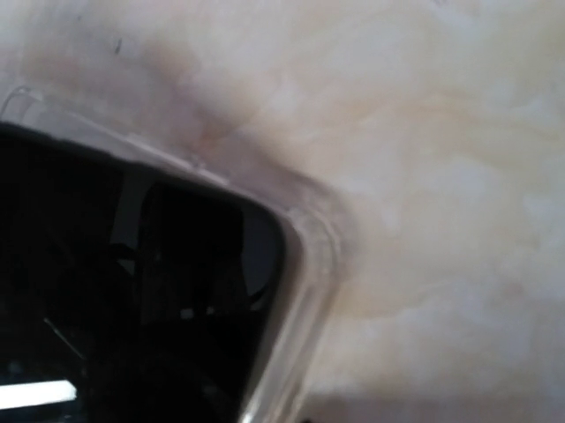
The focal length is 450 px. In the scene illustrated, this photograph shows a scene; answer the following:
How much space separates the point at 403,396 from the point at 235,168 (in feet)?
0.217

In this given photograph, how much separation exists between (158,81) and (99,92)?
0.102ft

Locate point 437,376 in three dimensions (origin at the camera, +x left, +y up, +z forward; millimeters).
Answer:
(-31, -32, 82)

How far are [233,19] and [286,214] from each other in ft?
0.190

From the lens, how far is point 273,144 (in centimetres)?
10.8

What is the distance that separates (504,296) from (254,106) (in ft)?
0.238

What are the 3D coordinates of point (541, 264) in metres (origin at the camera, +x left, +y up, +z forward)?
(-0.048, -0.010, 0.074)

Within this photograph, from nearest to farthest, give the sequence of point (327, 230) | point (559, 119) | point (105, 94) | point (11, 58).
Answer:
1. point (559, 119)
2. point (327, 230)
3. point (105, 94)
4. point (11, 58)

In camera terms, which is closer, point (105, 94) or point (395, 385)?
point (395, 385)

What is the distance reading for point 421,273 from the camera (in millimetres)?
86

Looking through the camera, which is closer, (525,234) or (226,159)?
(525,234)

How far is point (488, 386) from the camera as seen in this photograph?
0.076 m

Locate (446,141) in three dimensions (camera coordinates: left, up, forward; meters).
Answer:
(-0.033, 0.014, 0.086)

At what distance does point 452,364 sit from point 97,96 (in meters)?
0.138

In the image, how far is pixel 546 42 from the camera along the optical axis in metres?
0.076

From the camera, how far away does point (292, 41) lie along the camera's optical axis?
10.7 centimetres

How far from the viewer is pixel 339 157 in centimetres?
9.8

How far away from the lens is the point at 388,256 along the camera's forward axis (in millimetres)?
90

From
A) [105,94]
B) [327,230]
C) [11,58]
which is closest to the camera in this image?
[327,230]

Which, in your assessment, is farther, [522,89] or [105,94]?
[105,94]

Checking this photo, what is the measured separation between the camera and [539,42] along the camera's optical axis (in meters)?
0.077

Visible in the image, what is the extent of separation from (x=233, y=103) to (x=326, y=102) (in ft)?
0.089

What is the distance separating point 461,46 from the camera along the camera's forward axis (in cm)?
8.5
